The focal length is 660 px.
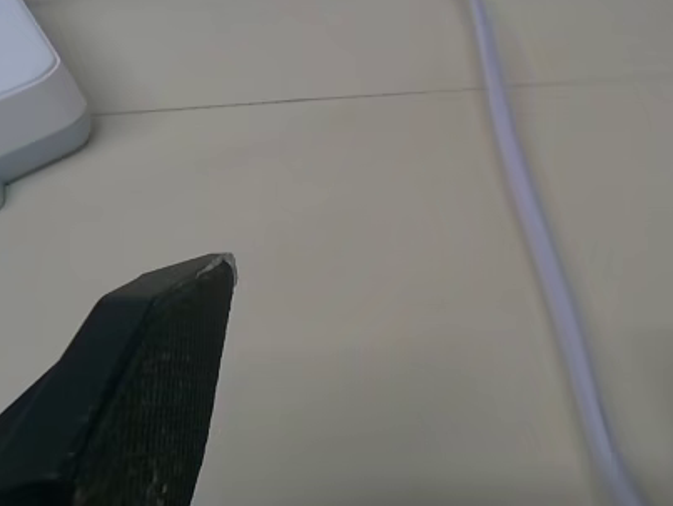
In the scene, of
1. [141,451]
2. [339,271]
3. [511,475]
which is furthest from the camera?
[339,271]

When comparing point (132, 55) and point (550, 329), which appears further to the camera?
point (132, 55)

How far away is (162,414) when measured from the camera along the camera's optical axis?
7.7 cm

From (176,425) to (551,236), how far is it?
0.111m

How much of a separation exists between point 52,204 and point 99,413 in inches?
6.64

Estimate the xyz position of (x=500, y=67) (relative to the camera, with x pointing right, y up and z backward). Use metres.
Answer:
(0.053, 0.060, -0.206)

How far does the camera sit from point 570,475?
120 mm

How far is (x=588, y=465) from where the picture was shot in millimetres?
121

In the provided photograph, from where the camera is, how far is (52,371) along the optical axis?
7.0 centimetres

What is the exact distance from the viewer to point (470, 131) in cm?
19.6

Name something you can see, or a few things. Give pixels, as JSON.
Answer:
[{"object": "cord", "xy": [518, 194]}]

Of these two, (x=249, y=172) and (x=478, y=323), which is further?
(x=249, y=172)

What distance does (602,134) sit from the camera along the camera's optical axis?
183mm

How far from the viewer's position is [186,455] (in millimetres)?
83

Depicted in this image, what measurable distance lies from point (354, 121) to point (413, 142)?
2.4 cm

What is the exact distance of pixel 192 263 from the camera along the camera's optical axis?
96mm

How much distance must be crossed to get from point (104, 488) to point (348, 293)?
0.099m

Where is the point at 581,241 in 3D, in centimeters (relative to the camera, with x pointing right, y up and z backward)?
(6.1, 0.3, -15.8)
